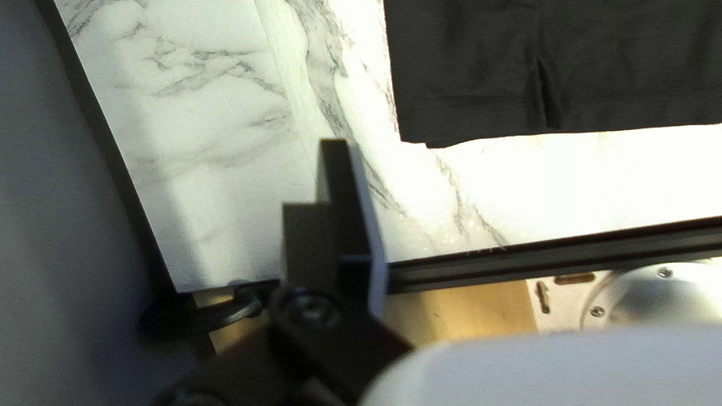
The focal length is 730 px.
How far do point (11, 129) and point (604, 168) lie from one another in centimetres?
42.4

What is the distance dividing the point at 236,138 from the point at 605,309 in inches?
11.58

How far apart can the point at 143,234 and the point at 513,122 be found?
32.2 centimetres

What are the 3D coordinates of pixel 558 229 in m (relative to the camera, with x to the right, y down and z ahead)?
(0.141, 0.019, 0.570)

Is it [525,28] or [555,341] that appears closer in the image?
[555,341]

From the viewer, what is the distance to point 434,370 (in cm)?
8.2

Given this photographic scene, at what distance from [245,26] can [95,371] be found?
0.969ft

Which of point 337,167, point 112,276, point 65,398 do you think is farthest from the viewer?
point 112,276

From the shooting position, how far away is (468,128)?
21.11 inches

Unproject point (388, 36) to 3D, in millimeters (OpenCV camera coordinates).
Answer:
(18, -114, 514)

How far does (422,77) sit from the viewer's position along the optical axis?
522 millimetres

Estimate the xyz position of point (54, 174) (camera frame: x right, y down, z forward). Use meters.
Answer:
(-0.240, -0.022, 0.562)

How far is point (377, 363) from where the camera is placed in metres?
0.099

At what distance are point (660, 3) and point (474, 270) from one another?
8.80 inches

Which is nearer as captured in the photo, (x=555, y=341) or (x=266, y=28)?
(x=555, y=341)

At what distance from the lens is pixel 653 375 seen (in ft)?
0.271

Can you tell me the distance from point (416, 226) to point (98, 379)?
279 millimetres

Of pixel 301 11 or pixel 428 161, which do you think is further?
pixel 428 161

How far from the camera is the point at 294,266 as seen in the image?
0.400 ft

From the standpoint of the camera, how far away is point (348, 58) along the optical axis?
0.533 m

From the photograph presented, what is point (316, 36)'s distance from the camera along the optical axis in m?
0.530

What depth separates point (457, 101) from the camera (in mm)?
527

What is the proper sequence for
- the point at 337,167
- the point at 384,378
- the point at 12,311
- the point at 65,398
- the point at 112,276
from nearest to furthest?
the point at 384,378 < the point at 337,167 < the point at 12,311 < the point at 65,398 < the point at 112,276
